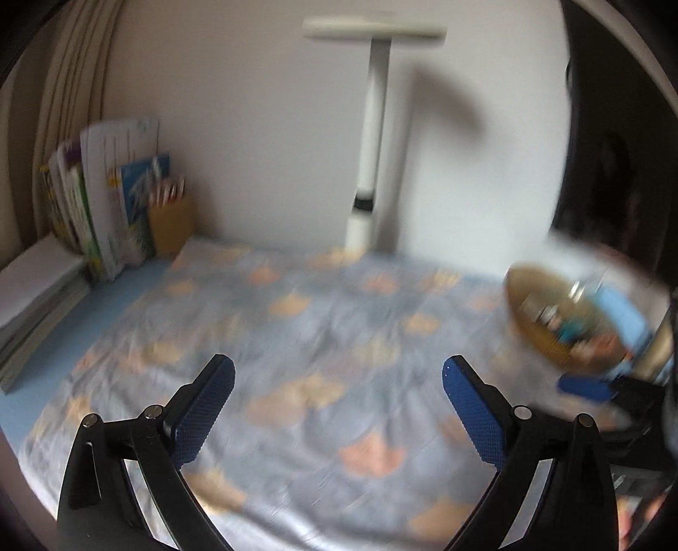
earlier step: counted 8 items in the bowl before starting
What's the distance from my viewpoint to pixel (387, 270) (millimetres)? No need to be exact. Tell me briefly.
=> The distance from the camera to pixel (387, 270) is 409 mm.
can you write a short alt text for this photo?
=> a robot gripper's view of a table covered with a leaf-patterned cloth, with books, a white lamp and a bowl around the edges.
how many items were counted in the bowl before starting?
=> 8 items
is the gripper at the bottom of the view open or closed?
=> it's open, with a wide gap between its two fingers.
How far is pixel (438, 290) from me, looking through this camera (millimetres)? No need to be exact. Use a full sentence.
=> Seen from the camera, pixel (438, 290) lies at a depth of 418 mm.
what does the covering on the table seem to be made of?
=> fabric, it looks like
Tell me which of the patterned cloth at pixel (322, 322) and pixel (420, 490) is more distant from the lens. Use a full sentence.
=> Seen from the camera, of the patterned cloth at pixel (322, 322) and pixel (420, 490) the further one is the patterned cloth at pixel (322, 322).
